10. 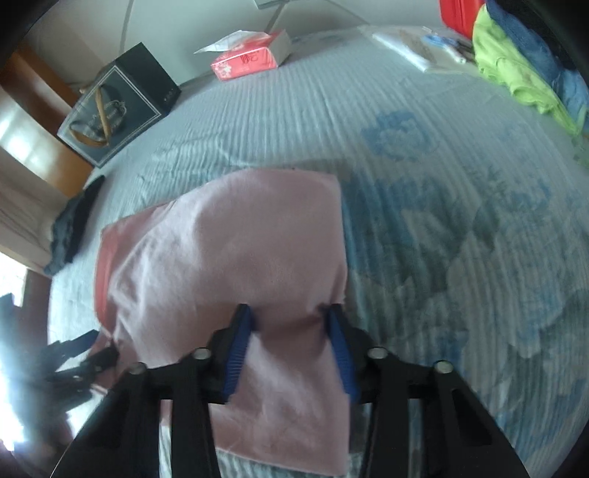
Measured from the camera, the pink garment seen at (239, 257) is 14 centimeters away.
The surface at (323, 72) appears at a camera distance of 24 centimeters.
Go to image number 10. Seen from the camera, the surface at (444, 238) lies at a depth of 12 centimeters.
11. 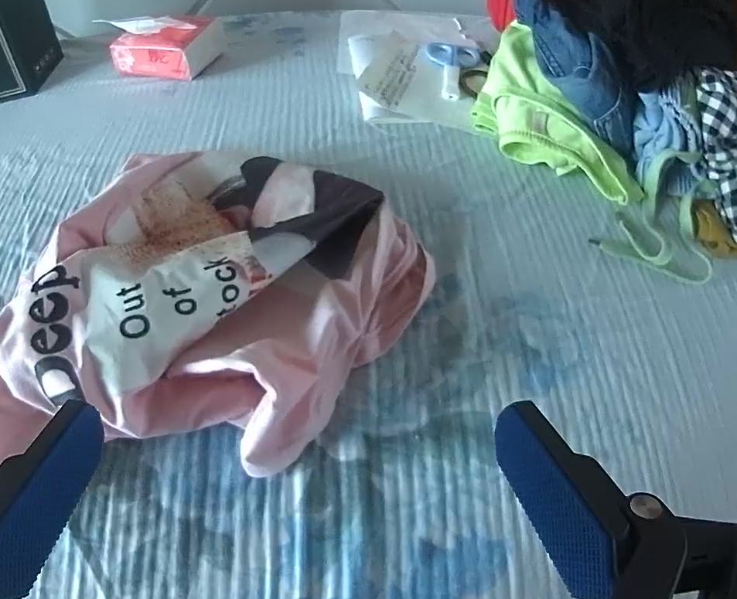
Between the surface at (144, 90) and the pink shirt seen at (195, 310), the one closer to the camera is the pink shirt seen at (195, 310).
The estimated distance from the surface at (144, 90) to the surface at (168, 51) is 6 centimeters.
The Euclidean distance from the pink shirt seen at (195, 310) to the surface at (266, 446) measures 8 centimeters.
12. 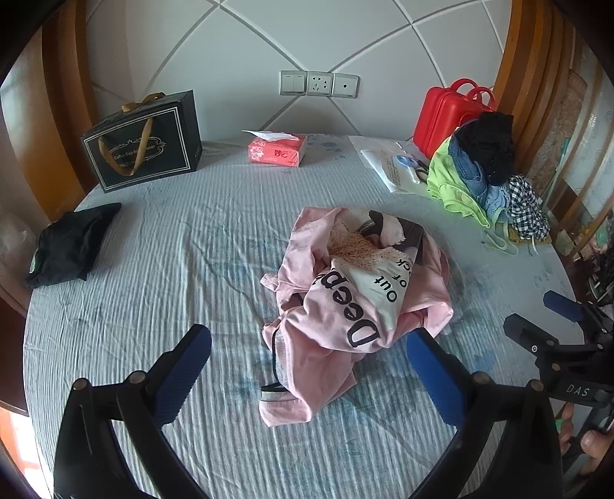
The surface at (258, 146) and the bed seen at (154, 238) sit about 29 centimeters from each other.
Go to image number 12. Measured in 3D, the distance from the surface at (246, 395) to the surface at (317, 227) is 23 centimeters.
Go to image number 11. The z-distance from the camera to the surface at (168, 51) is 44 centimeters.
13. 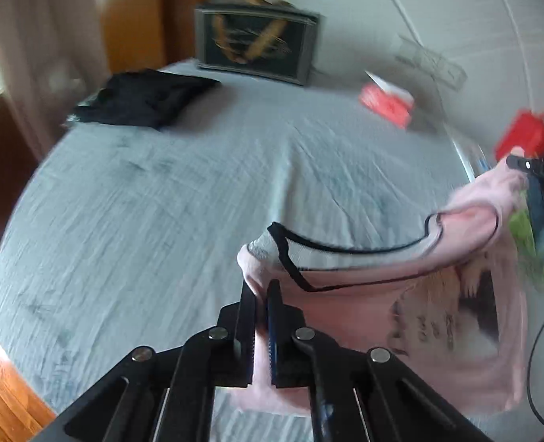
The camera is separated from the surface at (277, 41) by 41 centimeters.
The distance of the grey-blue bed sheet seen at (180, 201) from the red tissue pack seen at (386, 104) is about 46 centimeters.
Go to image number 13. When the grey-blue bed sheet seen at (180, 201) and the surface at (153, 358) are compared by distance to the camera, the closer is the surface at (153, 358).
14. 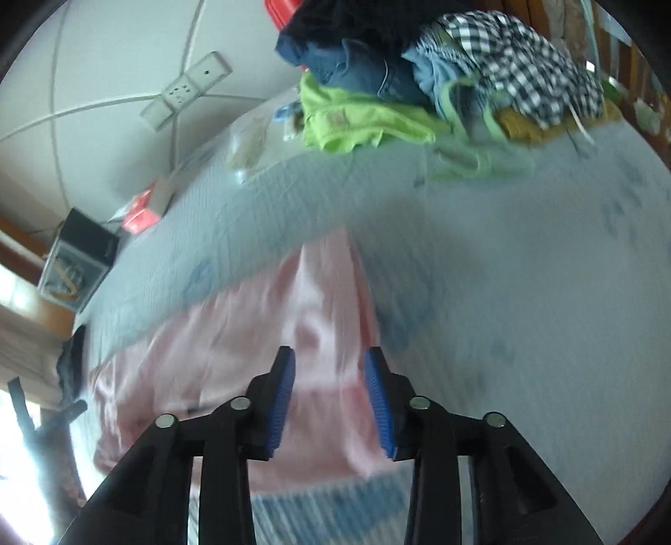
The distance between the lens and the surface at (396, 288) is 19 centimeters.
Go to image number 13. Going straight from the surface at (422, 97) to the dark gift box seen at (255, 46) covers 59 centimeters.
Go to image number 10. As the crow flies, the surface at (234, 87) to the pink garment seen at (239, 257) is 33 centimeters.
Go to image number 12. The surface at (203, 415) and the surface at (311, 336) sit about 16 centimeters from each other.
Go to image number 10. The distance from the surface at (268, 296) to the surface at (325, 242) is 5 centimeters.
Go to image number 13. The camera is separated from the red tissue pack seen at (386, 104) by 45 centimeters.
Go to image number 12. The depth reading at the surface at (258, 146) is 47 centimeters.
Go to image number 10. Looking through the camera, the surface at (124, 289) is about 17 centimeters away.
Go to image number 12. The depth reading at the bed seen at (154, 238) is 36 centimeters.
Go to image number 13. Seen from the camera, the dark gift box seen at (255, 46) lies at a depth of 43 centimeters.
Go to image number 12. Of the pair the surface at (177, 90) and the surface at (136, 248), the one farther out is the surface at (177, 90).
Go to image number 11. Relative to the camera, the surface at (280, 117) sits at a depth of 44 centimeters.
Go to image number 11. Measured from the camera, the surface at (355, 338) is 27 centimeters away.
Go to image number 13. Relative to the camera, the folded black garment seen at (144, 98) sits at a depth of 35 centimeters.
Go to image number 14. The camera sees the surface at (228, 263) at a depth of 28 centimeters.
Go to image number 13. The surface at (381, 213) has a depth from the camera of 32 centimeters.
